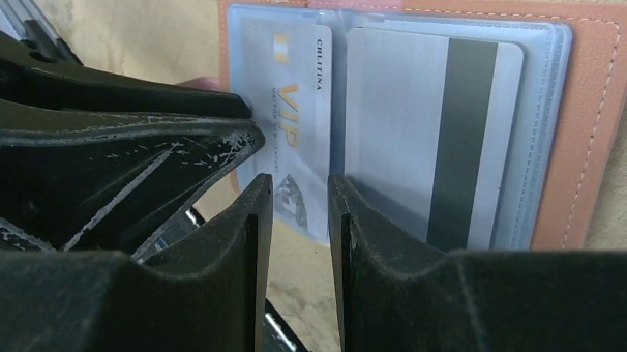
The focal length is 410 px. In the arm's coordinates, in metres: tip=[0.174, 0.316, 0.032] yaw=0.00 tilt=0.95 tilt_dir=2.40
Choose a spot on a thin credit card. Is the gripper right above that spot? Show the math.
Thin credit card: at (433, 98)
Where the gripper would land: (320, 172)
Offset right in the image ~ 0.044 m
Offset up in the image ~ 0.036 m
Image right, in the arm's axes = (cos(yaw), sin(yaw)) = (cos(0.00), sin(0.00)) = (1.000, 0.000)
Image up, in the arm's axes = (-sin(yaw), cos(yaw)) = (0.000, 1.000)
Move = offset right * image right + offset up * image up = 0.044 * (1.000, 0.000) + 0.036 * (0.000, 1.000) = (0.044, 0.036) m
Target = tip + move = (0.174, 0.316) + (0.044, 0.036) = (0.218, 0.352) m
Length of the move = sqrt(0.044**2 + 0.036**2) = 0.057 m
Lined up (within 0.02 m)? 0.057 >= 0.02, so no
